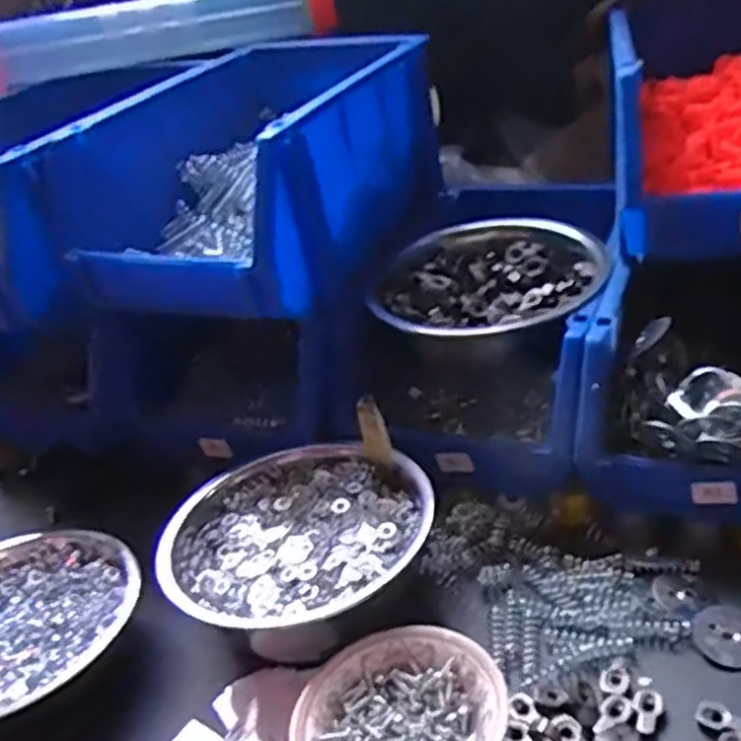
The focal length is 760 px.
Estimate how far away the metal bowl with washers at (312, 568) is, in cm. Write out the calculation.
Opposite edges: (155, 551), (422, 550)
Real size ~ 19.3 cm
Size in pixels = sqrt((422 - 155)**2 + (551 - 550)**2) = 267 px
Depth = focal length * real size / size in pixels = 760 * 19.3 / 267 = 54.9 cm
